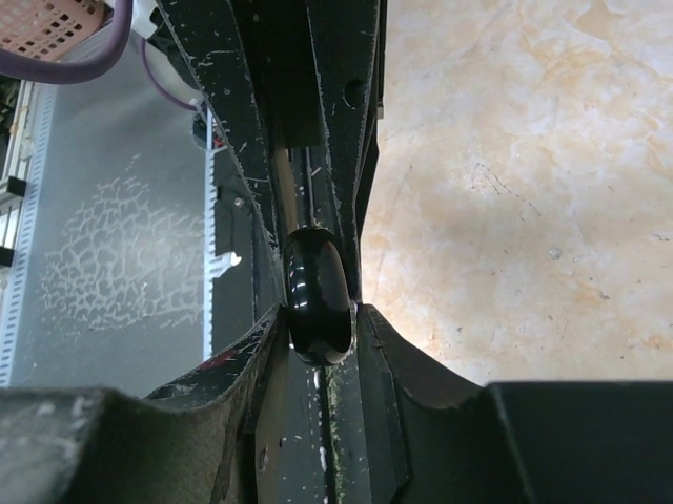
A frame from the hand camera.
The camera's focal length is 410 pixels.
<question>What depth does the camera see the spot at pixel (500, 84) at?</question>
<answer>About 35.8 centimeters.</answer>
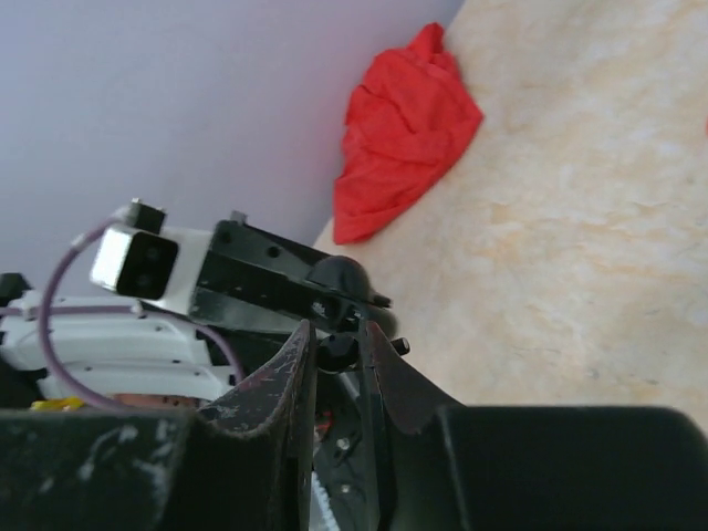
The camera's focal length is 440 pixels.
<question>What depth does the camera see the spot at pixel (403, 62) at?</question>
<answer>About 66.2 centimeters.</answer>
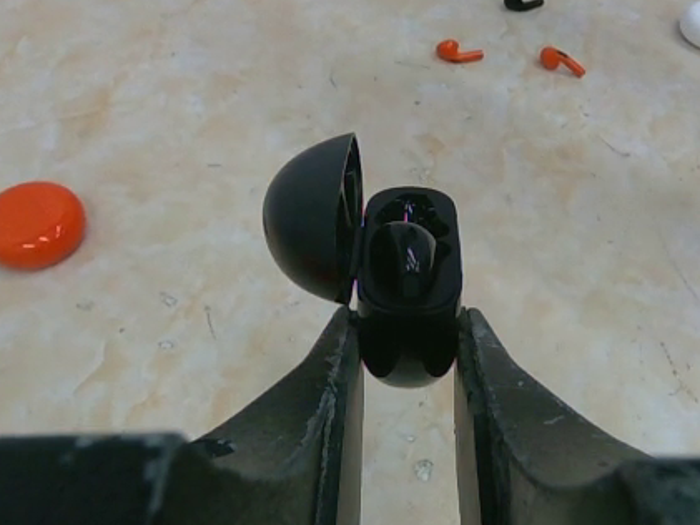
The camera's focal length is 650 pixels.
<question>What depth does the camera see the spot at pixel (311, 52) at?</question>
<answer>About 44.1 centimeters.</answer>
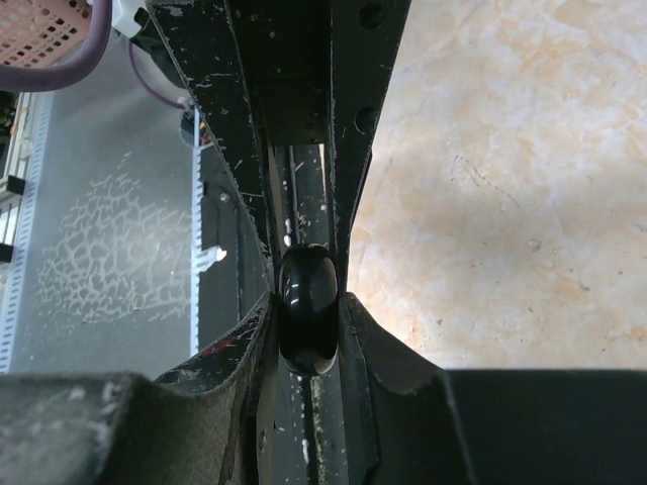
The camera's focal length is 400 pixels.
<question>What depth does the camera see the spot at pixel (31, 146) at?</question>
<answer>About 69.6 centimeters.</answer>
